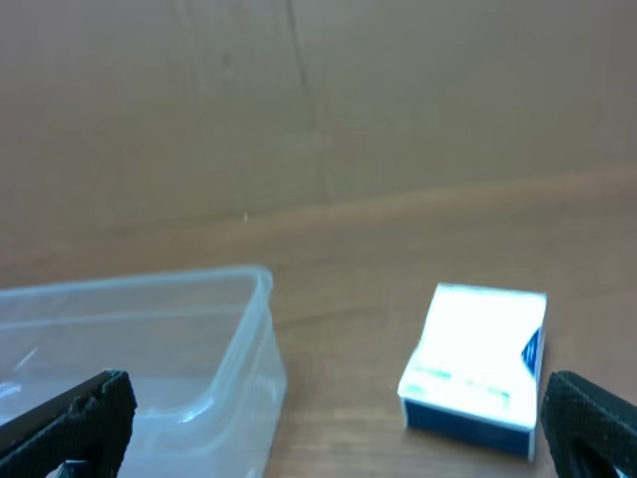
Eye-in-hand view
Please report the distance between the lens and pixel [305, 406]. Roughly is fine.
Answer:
0.32 m
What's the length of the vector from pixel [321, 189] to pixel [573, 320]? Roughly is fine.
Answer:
0.39 m
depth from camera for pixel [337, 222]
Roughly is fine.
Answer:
0.58 m
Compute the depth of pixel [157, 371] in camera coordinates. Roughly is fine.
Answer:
0.39 m
